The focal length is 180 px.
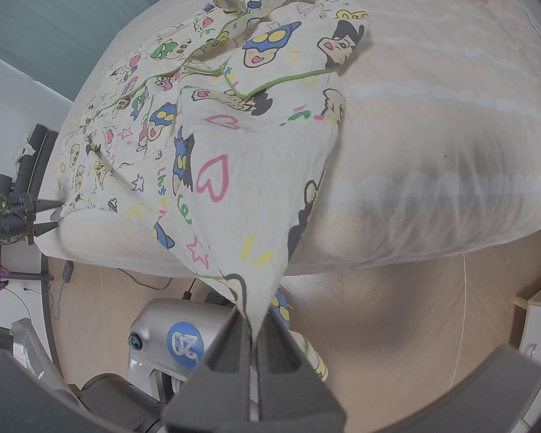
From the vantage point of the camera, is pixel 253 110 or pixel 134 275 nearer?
pixel 253 110

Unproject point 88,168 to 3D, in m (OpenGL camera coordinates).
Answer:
(-0.283, 0.075, -0.192)

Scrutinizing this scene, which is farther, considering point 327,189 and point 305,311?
point 305,311

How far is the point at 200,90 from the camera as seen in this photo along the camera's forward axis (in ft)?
0.362

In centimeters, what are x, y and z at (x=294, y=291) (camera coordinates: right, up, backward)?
(7.3, -22.3, -51.8)

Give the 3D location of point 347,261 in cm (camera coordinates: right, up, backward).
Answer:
(6.0, -3.5, -13.6)

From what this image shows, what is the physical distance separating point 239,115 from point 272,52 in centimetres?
7.0

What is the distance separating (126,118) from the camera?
179 mm

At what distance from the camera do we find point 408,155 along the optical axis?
10.2cm

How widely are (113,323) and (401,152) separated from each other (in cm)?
119.6

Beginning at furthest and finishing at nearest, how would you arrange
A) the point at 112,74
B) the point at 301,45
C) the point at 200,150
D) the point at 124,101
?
the point at 112,74 > the point at 124,101 > the point at 301,45 > the point at 200,150

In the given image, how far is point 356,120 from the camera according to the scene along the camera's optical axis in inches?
4.40

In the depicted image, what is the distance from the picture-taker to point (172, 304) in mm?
363

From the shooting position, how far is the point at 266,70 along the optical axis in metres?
0.113

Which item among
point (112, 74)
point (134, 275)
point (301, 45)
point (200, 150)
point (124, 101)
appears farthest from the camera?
point (134, 275)

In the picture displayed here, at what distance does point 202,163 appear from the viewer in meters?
0.084

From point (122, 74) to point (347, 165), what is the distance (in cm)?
49.1

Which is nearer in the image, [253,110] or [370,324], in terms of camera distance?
[253,110]

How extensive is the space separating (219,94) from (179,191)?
84 millimetres

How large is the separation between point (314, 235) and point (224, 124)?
0.300 feet

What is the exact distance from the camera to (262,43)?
0.377 ft

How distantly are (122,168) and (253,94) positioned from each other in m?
0.169

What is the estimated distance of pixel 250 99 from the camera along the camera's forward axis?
0.117 meters
